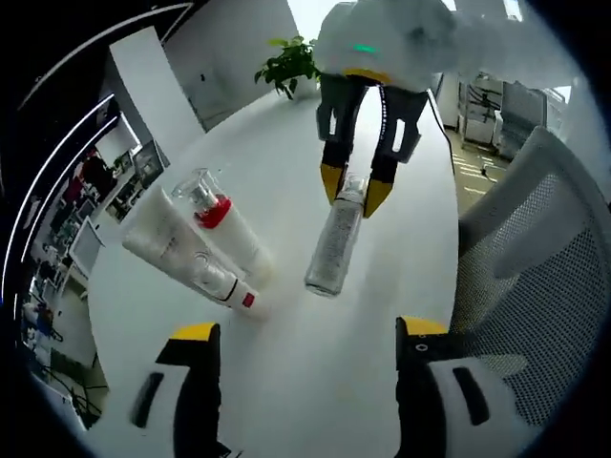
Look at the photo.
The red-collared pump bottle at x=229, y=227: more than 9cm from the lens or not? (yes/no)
yes
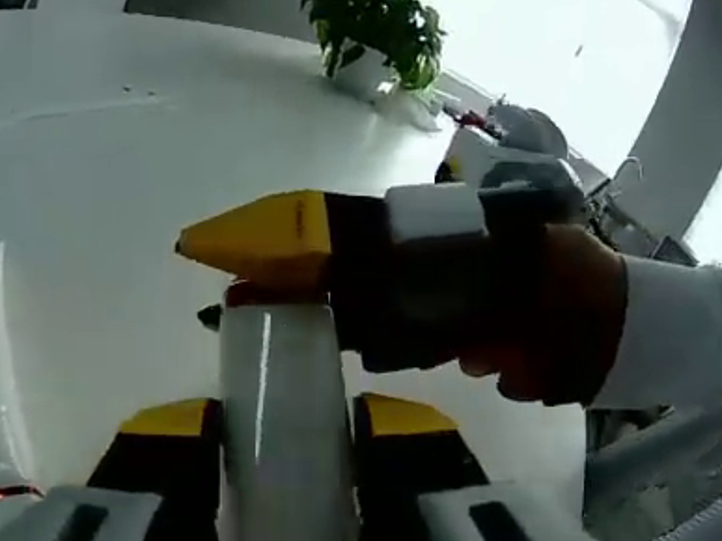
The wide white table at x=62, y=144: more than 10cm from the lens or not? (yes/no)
yes
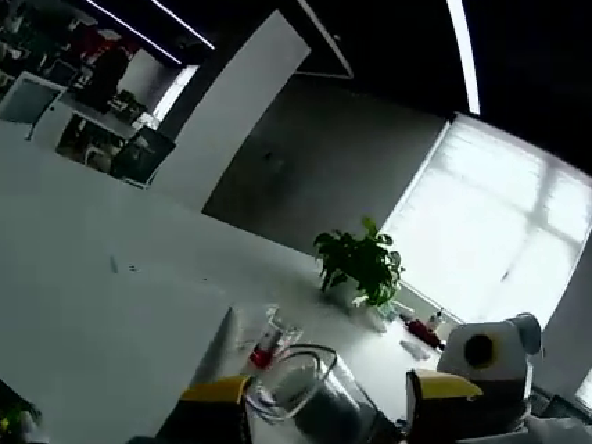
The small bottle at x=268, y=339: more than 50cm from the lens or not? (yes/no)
no
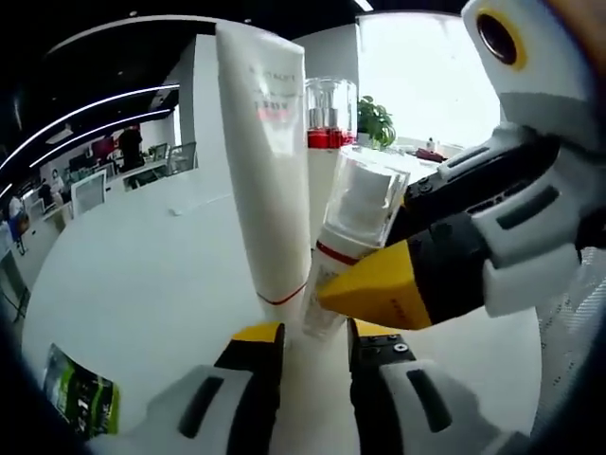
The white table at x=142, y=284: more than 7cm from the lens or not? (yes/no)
yes
